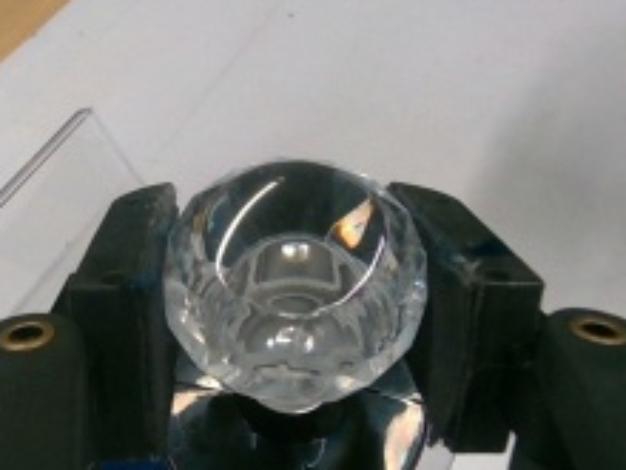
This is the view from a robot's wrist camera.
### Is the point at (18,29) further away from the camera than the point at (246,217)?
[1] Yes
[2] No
[1]

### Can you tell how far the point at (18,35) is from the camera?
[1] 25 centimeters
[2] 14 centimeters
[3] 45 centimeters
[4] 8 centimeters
[3]

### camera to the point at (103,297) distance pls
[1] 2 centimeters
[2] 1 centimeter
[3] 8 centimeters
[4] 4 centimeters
[3]

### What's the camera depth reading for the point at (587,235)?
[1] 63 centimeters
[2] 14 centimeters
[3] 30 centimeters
[3]

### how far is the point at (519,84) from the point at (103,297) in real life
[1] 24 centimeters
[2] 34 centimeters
[2]

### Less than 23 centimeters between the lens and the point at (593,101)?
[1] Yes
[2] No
[2]

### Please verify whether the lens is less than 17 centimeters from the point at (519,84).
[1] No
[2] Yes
[1]

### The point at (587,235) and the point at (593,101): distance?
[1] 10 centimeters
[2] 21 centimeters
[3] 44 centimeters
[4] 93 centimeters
[1]

